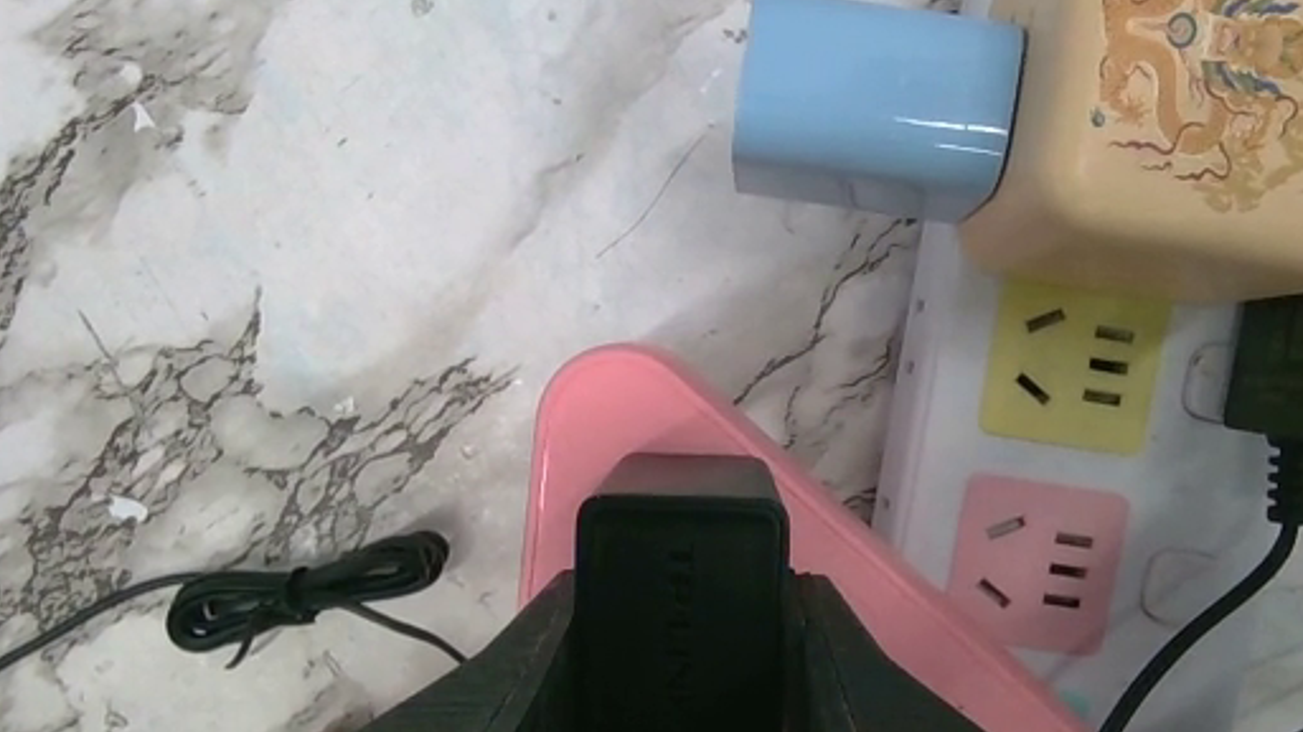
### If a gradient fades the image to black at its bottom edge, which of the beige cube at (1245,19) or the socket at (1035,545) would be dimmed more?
the socket

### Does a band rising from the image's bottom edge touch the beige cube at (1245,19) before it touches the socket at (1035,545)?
no

